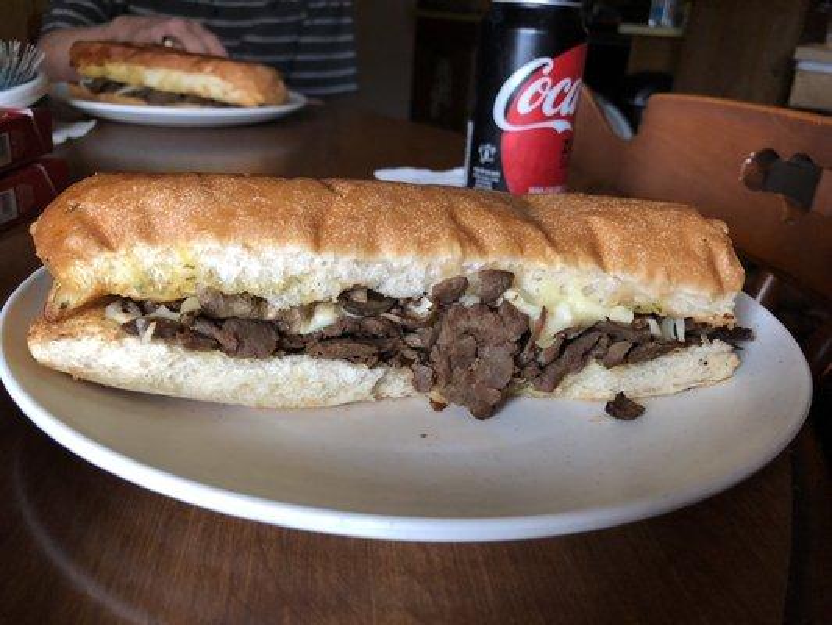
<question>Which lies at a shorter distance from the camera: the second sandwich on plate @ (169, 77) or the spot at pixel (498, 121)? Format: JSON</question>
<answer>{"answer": "spot at pixel (498, 121)"}</answer>
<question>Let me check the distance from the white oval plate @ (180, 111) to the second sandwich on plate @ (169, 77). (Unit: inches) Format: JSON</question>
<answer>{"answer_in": 4.7}</answer>
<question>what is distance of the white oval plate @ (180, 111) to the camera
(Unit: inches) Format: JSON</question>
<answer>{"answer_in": 47.3}</answer>
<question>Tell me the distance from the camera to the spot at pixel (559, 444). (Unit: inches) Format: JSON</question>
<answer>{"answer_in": 26.1}</answer>
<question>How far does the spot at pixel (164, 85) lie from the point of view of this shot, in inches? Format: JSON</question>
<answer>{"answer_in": 51.4}</answer>
